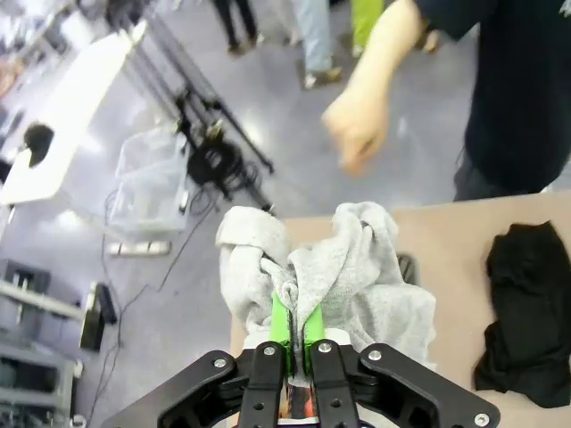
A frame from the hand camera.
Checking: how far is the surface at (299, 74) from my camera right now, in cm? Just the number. 223.0
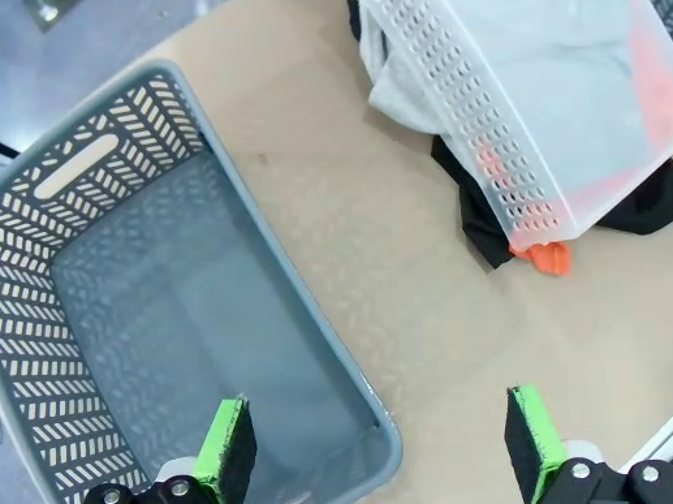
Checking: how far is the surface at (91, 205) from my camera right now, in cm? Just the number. 37.6
